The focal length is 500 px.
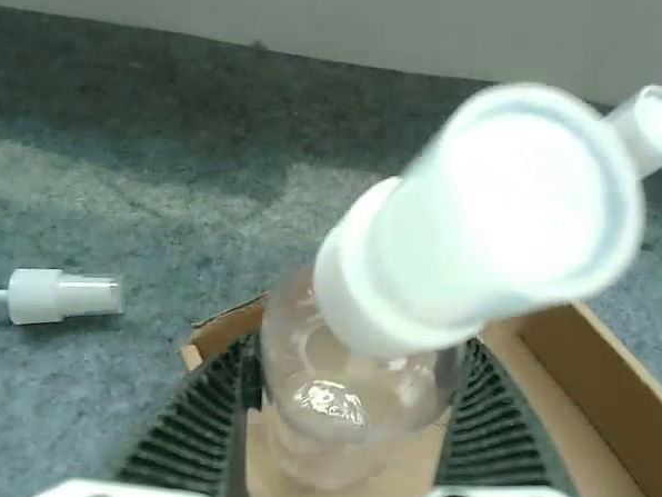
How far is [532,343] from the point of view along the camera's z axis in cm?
23.5

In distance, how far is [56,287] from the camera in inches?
8.18

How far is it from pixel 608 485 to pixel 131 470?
0.682ft

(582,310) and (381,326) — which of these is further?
(582,310)

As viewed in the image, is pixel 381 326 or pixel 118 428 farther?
pixel 118 428

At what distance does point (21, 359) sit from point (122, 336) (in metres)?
0.039

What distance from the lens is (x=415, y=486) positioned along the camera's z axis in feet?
0.653

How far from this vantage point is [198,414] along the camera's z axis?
3.51 inches

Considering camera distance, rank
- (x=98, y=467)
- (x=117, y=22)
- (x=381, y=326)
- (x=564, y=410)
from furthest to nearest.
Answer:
(x=117, y=22)
(x=564, y=410)
(x=98, y=467)
(x=381, y=326)

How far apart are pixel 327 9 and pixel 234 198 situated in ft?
0.471

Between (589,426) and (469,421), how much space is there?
15.8 centimetres

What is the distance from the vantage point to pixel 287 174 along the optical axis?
0.285 metres

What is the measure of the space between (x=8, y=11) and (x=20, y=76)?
68 mm

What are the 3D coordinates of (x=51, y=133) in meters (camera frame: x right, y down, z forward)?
(-0.152, -0.062, 0.278)

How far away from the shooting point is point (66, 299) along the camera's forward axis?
0.680ft

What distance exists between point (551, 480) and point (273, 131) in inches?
10.09

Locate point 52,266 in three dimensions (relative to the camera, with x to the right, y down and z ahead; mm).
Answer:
(-127, 8, 234)

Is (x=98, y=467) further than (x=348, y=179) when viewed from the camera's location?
No

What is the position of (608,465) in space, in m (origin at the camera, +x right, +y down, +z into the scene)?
(0.119, 0.093, 0.212)

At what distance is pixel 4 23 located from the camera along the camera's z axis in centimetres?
32.3

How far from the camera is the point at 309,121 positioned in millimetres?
311

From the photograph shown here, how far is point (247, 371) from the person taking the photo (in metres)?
0.106

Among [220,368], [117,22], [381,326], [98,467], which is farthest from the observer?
[117,22]
